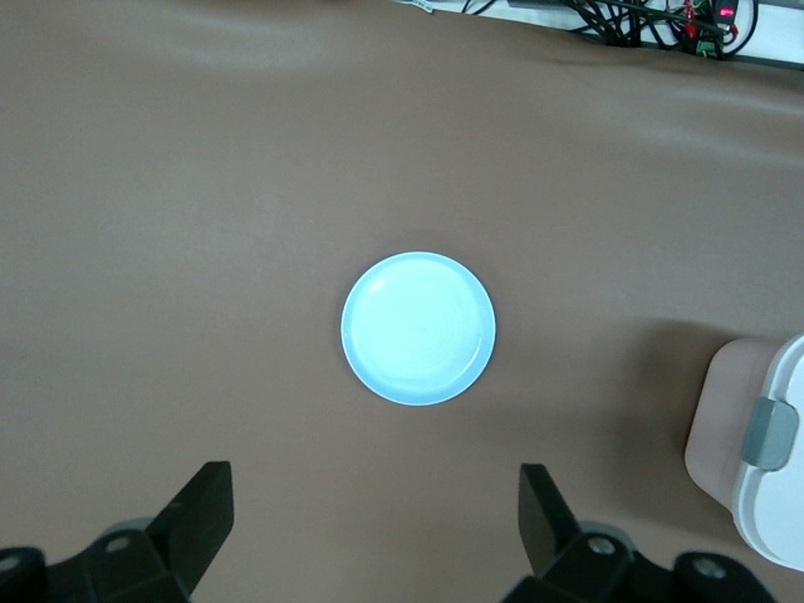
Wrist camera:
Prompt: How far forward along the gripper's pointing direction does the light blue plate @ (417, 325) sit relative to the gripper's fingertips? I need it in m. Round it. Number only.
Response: 0.44

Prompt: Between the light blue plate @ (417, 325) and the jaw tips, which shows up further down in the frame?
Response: The jaw tips

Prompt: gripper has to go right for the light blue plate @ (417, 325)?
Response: Yes

